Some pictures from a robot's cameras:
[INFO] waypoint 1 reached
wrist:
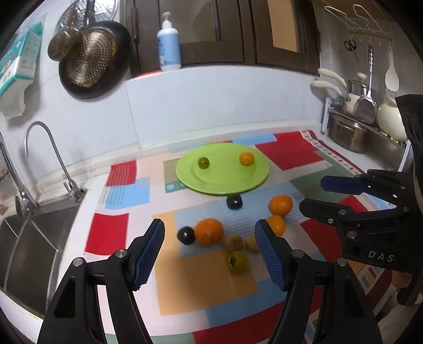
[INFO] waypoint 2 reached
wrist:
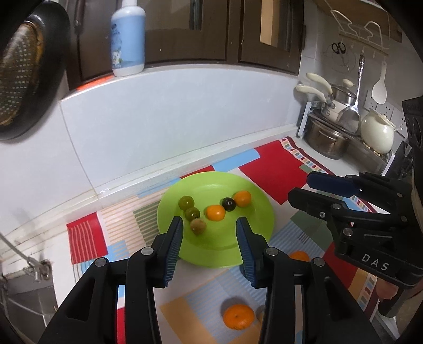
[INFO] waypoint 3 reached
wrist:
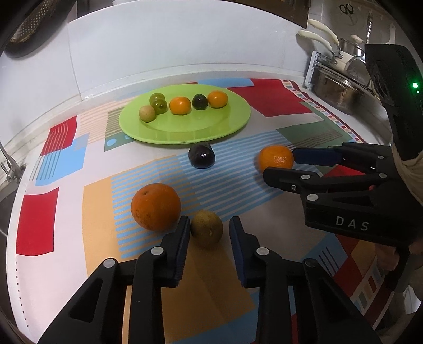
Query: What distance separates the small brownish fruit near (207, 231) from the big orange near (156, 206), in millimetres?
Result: approximately 41 mm
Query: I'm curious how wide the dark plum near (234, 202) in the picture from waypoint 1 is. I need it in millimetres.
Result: approximately 28 mm
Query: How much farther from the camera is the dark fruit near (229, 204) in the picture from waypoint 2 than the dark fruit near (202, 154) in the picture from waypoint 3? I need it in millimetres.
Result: 136 mm
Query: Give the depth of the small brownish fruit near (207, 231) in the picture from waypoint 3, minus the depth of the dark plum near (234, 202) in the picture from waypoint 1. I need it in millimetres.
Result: -158 mm
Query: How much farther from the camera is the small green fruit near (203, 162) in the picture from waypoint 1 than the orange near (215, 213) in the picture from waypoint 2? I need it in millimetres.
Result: 98 mm
